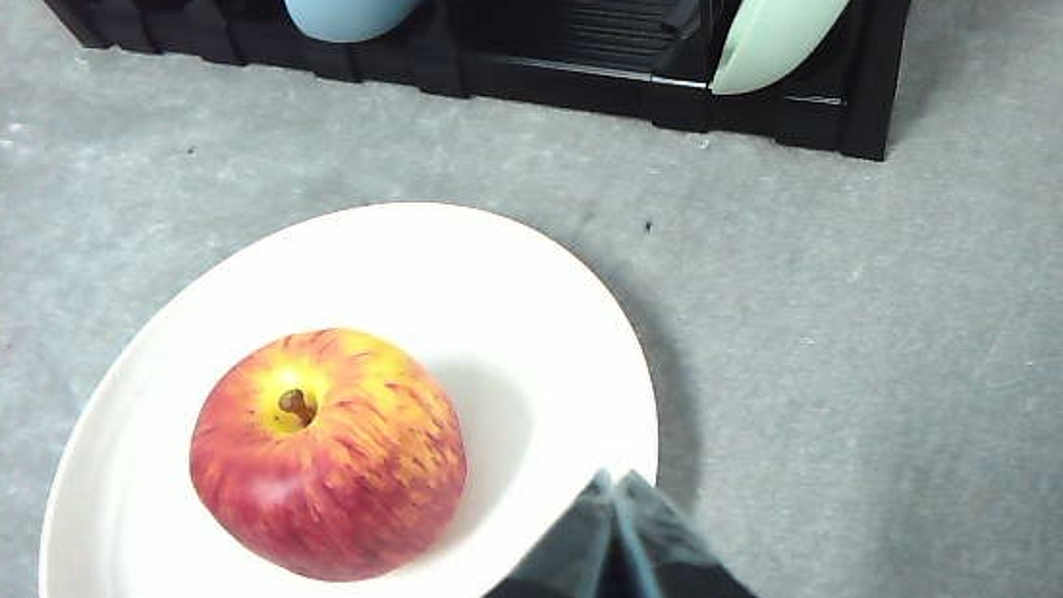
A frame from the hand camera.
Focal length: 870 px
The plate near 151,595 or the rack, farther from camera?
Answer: the rack
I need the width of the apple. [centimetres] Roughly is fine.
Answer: approximately 8cm
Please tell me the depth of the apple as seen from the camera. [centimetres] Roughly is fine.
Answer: approximately 23cm
